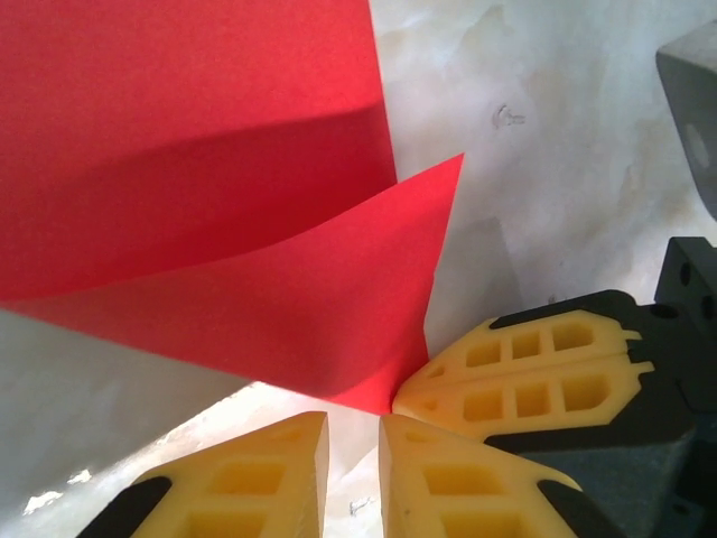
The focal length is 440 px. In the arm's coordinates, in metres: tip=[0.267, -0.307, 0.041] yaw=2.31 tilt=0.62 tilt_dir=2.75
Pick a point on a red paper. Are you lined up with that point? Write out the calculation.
Red paper: at (205, 210)
Going straight down, the gripper lands at: (303, 389)
Gap right in the picture ≈ -0.021 m
Gap up in the picture ≈ 0.046 m
Picture right, in the arm's axes = (cos(yaw), sin(yaw)) = (cos(2.31), sin(2.31)) = (-0.674, 0.739)
Picture up, in the arm's axes = (-sin(yaw), cos(yaw)) = (-0.739, -0.674)
Move = gap right × picture right + gap up × picture up = -0.021 × (-0.674, 0.739) + 0.046 × (-0.739, -0.674) = (-0.020, -0.047) m
New position = tip + move = (0.267, -0.307) + (-0.020, -0.047) = (0.247, -0.354) m
Length of the move = √((-0.020)² + (-0.047)²) = 0.051 m
Lined up (within 0.02 m)? 0.051 ≥ 0.02, so no
